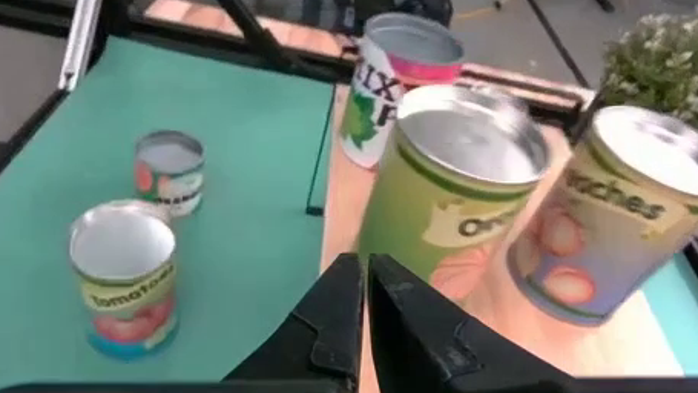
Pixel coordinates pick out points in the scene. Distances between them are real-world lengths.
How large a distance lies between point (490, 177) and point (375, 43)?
13.5 centimetres

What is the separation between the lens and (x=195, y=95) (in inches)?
23.53

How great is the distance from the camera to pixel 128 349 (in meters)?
0.337

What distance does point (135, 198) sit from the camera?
0.460 metres

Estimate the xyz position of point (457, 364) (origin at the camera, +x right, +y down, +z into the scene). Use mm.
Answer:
(13, 21, 62)

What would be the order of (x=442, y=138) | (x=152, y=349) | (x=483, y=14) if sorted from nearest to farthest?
(x=442, y=138), (x=152, y=349), (x=483, y=14)

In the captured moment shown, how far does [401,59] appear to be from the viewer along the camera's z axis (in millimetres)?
282

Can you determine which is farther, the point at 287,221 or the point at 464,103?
the point at 287,221

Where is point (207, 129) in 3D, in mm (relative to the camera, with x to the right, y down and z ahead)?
(-160, -75, 557)

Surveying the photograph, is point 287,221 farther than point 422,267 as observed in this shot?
Yes

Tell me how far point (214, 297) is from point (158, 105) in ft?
0.899

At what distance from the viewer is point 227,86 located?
0.629m

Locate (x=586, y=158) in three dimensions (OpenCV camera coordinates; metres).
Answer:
(0.112, -0.018, 0.241)

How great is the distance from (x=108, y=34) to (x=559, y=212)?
0.604m

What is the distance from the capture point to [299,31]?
2.559ft

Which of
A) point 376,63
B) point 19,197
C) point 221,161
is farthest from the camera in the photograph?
point 221,161

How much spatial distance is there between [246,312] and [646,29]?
47.8 cm

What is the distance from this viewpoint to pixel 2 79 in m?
1.895

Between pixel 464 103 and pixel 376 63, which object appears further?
pixel 376 63

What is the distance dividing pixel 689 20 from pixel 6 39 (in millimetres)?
2492

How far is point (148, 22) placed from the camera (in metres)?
0.666

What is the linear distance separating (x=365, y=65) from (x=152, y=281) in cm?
18.6

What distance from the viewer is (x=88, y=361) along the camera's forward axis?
1.123ft
